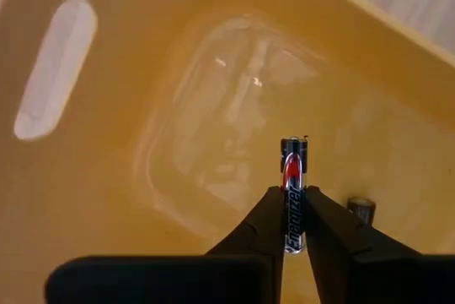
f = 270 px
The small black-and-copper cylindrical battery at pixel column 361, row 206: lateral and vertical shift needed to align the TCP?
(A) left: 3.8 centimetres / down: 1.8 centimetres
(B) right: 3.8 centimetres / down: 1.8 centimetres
(B)
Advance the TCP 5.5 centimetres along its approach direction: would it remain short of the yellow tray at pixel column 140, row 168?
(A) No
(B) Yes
(A)
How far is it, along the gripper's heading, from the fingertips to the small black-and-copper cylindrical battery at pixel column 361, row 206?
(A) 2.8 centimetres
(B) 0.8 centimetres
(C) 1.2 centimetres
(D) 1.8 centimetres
(A)
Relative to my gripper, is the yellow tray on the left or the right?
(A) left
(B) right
(A)
